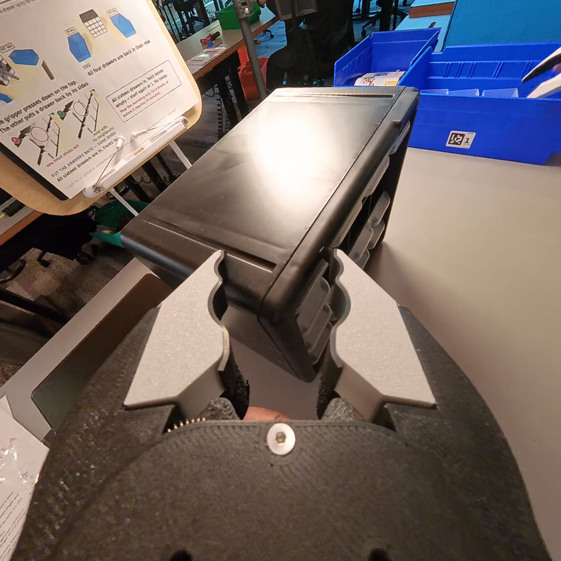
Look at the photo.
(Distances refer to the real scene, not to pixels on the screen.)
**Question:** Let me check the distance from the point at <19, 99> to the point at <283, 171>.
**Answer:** roughly 0.356 m

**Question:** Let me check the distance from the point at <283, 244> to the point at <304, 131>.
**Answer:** roughly 0.130 m

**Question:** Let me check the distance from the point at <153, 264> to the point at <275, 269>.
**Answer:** roughly 0.111 m

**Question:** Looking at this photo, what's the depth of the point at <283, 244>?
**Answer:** roughly 0.149 m

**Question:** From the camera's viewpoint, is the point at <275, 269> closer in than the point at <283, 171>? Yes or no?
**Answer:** yes

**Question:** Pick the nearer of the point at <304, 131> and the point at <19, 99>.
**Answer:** the point at <304, 131>

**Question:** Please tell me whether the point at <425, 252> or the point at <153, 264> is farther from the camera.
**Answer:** the point at <425, 252>

